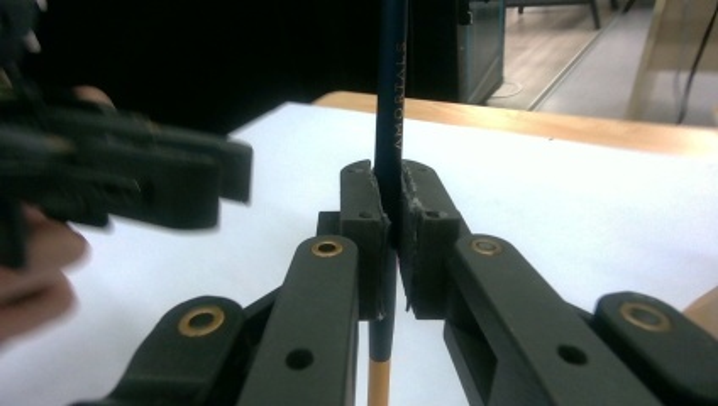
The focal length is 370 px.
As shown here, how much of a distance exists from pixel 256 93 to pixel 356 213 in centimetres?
140.7

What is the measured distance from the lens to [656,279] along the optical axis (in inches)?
8.87

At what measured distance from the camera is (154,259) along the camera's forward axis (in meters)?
0.335

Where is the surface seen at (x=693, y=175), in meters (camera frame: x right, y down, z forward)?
(0.269, -0.022, 0.293)

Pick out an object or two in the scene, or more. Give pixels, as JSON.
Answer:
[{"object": "dark blue pencil", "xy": [392, 102]}]

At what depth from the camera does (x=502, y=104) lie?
197.7 cm

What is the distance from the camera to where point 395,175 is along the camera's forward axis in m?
0.096

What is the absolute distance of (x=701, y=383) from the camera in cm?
4.6

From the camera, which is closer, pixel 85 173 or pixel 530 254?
pixel 85 173

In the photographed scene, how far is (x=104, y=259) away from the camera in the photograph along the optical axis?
0.349 m

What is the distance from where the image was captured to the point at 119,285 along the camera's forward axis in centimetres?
31.6

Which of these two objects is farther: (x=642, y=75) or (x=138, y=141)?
(x=642, y=75)

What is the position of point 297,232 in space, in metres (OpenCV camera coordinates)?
(-0.054, 0.027, 0.328)

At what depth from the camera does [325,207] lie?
1.151ft

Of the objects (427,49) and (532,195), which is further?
(427,49)

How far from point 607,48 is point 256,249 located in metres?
2.843

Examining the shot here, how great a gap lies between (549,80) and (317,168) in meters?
2.164

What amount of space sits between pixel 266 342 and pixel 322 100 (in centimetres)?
62.0
